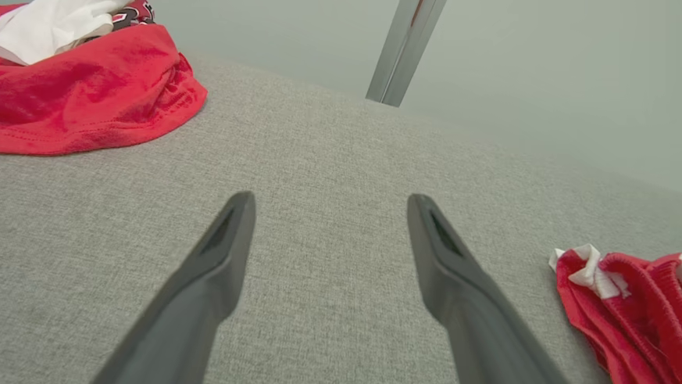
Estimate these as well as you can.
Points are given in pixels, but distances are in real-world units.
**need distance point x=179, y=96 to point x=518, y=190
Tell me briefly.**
Straight-line distance, point x=179, y=96 to point x=518, y=190: 30 centimetres.

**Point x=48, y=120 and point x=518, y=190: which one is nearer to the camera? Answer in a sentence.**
The nearer to the camera, of point x=48, y=120 and point x=518, y=190, is point x=48, y=120.

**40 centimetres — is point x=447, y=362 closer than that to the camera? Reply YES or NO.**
YES

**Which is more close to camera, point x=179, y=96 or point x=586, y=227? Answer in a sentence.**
Point x=179, y=96 and point x=586, y=227 differ in depth, and the closer of them is point x=179, y=96.

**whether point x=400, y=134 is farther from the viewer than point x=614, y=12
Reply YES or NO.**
NO

